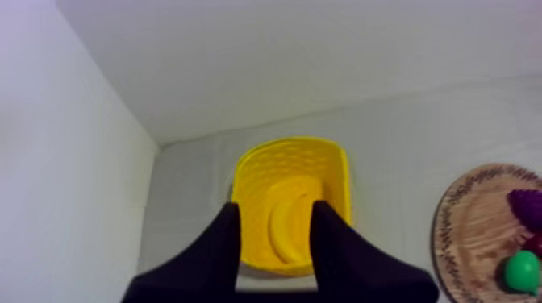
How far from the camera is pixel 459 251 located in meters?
0.46

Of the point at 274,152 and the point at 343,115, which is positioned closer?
the point at 274,152

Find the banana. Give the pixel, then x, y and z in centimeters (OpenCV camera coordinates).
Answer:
[283, 230], at (2.4, 14.4, 57.3)

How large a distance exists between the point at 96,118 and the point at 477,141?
82.5cm

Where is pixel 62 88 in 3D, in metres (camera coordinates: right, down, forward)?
(-0.400, -0.126, 0.493)

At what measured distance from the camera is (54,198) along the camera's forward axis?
17.25 inches

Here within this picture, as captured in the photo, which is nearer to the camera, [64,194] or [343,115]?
[64,194]

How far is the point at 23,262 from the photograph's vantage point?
34.5 centimetres

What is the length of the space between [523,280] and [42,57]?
931mm

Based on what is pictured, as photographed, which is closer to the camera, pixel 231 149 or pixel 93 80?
pixel 93 80

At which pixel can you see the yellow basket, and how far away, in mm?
(290, 147), 567 mm

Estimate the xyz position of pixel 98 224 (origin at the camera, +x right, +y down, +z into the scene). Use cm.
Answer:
(-33.3, 13.7, 52.9)

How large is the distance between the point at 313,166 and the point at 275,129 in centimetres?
17.4

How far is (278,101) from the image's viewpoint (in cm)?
70.5

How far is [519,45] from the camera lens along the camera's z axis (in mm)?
570

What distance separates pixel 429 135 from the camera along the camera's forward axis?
0.62 meters

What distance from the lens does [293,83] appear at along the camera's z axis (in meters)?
0.67

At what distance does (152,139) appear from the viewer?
2.530 feet

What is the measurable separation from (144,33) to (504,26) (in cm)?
81.0
